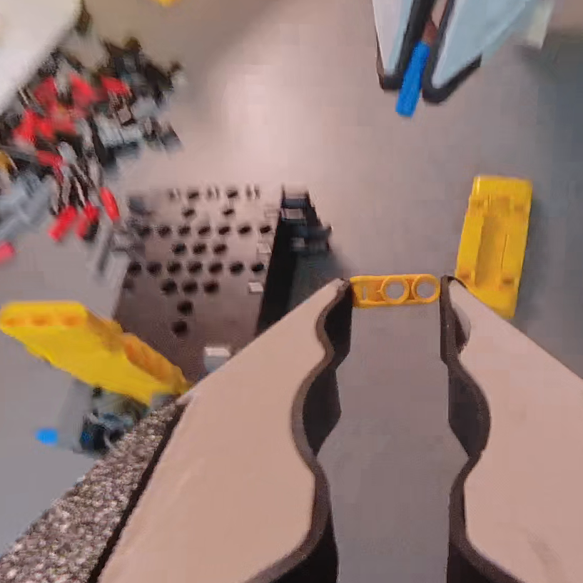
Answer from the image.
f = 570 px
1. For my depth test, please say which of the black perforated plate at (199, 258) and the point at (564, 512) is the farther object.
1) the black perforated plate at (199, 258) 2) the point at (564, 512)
1)
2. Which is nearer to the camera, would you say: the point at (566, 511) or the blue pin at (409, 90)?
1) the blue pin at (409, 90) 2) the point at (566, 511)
2)
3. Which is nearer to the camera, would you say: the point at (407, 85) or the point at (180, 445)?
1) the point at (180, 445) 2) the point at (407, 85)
1)
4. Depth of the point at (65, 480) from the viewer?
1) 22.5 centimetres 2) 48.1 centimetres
1)
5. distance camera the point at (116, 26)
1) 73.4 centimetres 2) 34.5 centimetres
2)
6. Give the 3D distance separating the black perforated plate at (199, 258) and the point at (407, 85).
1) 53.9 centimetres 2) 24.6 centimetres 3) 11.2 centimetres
3)
